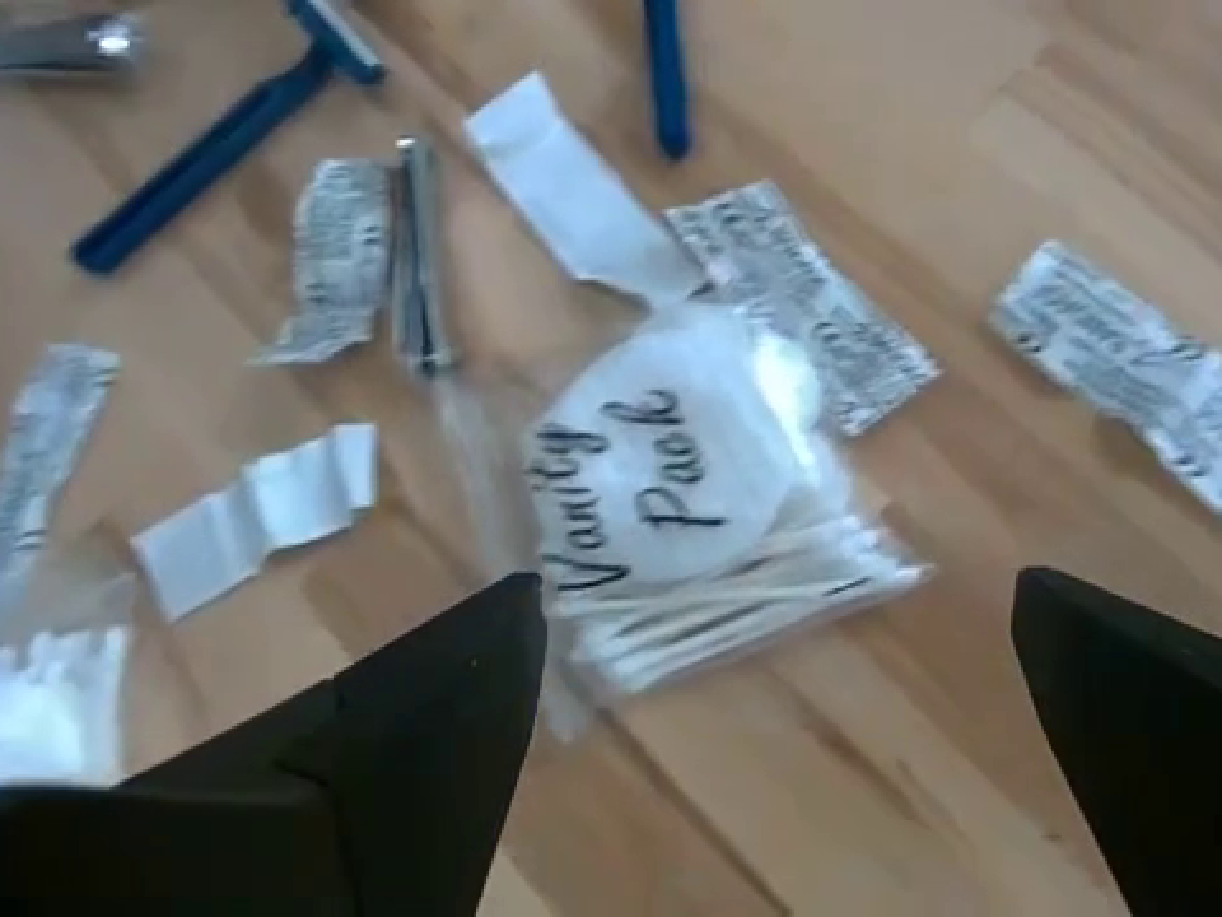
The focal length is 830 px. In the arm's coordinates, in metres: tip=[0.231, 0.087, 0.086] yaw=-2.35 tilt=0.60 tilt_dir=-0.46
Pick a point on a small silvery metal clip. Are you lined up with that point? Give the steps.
Small silvery metal clip: at (421, 309)
Spot straight below the gripper: (842, 616)
Error right in the picture ≈ -0.118 m
Error up in the picture ≈ 0.086 m
Picture right, in the arm's axes = (cos(yaw), sin(yaw)) = (cos(-2.35), sin(-2.35)) = (-0.703, -0.711)
Picture up, in the arm's axes = (-sin(yaw), cos(yaw)) = (0.711, -0.703)
Move = error right · picture right + error up · picture up = -0.118 · (-0.703, -0.711) + 0.086 · (0.711, -0.703) = (0.144, 0.023) m
Target = tip + move = (0.231, 0.087) + (0.144, 0.023) = (0.375, 0.110) m
Length of the move = √(0.144² + 0.023²) = 0.146 m
Lined up (within 0.02 m)? 0.146 ≥ 0.02, so no
